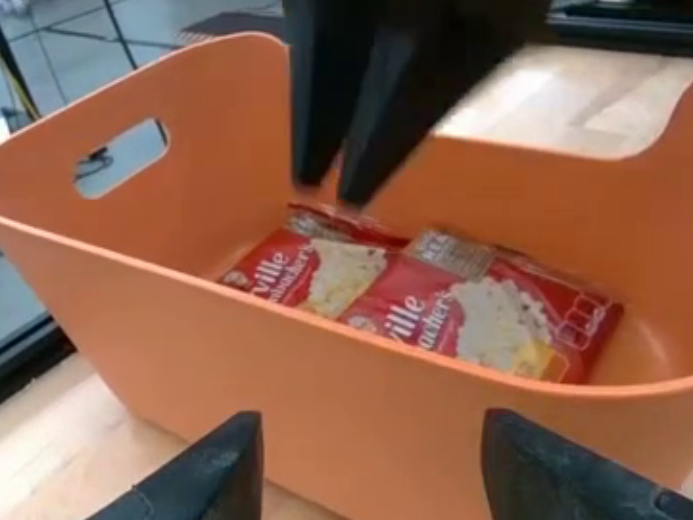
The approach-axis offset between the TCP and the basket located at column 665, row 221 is 15.2 cm.
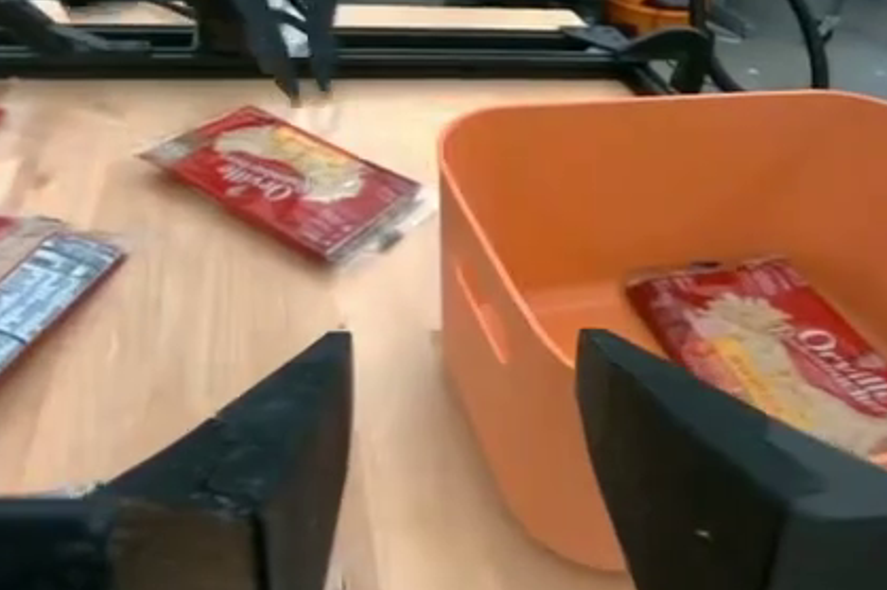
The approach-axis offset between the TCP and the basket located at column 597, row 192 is 24.1 cm.
